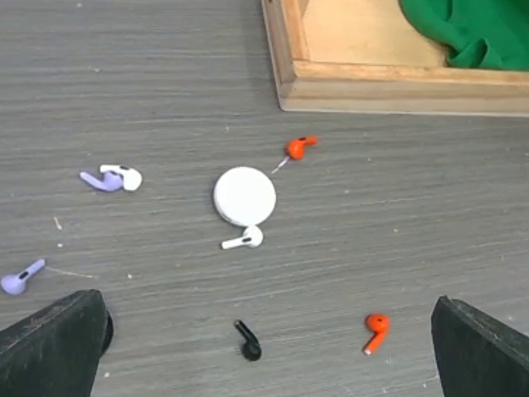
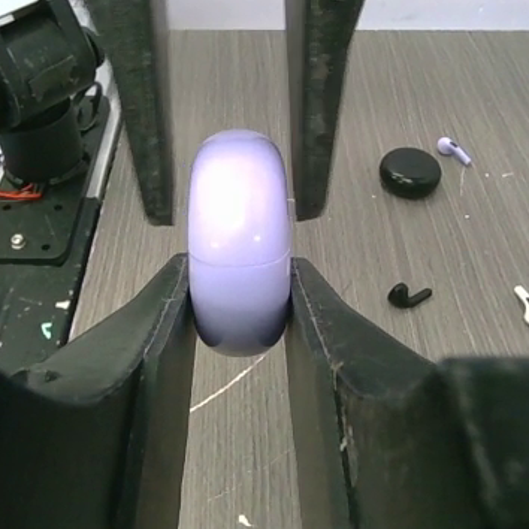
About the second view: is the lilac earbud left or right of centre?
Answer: right
